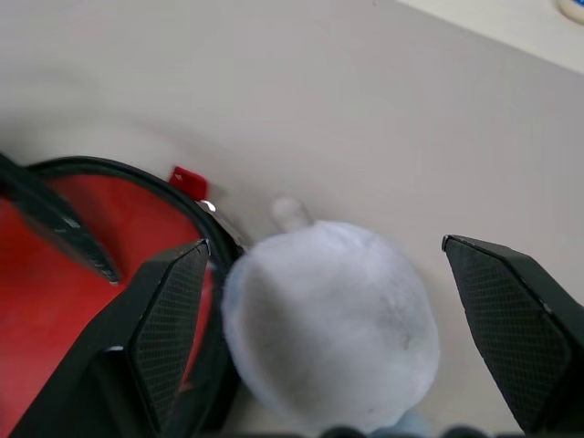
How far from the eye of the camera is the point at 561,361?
6.1 cm

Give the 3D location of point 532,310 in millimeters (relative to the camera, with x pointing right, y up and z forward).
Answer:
(46, -17, 67)

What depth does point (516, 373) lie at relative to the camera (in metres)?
0.071

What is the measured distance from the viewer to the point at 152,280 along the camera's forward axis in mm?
73

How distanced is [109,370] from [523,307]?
0.250ft

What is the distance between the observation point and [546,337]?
0.207ft

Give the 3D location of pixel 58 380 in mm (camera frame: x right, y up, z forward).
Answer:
(-35, -25, 55)

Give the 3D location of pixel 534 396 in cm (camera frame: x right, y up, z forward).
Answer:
(4.6, -3.3, 6.6)

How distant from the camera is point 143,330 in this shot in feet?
0.205

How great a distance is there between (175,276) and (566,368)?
0.075m

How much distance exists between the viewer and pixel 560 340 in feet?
0.198

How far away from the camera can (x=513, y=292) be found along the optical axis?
0.072m

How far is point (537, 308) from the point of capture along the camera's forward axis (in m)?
0.066

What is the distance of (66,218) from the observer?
152 millimetres

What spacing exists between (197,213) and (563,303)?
12.6 centimetres
